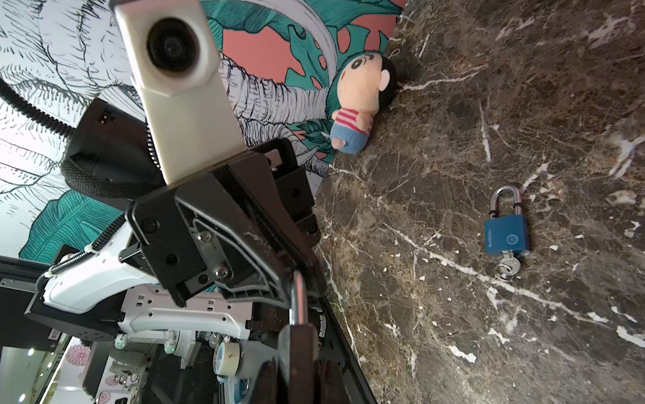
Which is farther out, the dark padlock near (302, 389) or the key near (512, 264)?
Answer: The key is deeper.
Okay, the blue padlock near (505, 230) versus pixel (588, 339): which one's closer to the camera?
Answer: Pixel (588, 339) is closest.
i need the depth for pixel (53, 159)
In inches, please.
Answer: Roughly 21.3 inches.
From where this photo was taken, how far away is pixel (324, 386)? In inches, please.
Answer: It's about 2.9 inches away.
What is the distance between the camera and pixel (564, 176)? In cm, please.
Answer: Around 30.0 centimeters.
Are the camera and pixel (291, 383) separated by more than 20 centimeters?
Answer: no
